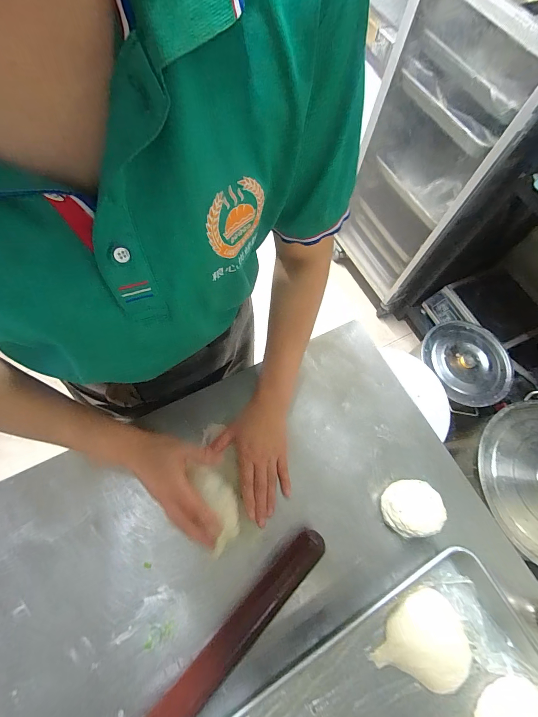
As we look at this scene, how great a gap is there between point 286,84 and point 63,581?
0.570m

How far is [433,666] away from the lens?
14.53 inches

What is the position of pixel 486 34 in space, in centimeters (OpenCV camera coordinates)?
(52.7, -78.1, 75.7)

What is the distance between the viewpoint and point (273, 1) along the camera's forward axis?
15.5 centimetres

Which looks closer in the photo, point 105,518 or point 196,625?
point 196,625

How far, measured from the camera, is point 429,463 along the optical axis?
18.87 inches

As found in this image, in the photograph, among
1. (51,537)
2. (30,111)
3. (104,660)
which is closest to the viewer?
(30,111)

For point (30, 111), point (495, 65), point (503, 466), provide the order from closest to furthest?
1. point (30, 111)
2. point (495, 65)
3. point (503, 466)

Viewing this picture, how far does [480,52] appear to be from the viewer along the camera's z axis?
77.5 centimetres

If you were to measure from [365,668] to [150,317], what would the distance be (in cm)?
49.6

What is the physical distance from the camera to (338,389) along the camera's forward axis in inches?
20.66

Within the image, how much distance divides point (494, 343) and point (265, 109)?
1.260 meters

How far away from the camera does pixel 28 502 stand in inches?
16.92

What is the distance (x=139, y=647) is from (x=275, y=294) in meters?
0.480

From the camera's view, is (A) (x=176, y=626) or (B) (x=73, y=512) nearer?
(A) (x=176, y=626)

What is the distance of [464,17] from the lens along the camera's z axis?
78.5 cm

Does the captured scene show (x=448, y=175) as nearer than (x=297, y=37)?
No

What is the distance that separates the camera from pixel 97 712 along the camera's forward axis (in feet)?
1.159

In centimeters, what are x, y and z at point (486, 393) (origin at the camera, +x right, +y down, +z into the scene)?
(74.3, 12.0, 103.9)

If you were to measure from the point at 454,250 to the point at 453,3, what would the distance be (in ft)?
2.174

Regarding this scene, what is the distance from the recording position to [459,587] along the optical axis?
16.38 inches

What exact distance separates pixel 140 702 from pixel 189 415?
0.345m

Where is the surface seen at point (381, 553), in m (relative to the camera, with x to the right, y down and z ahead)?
(0.160, 0.276, 0.428)
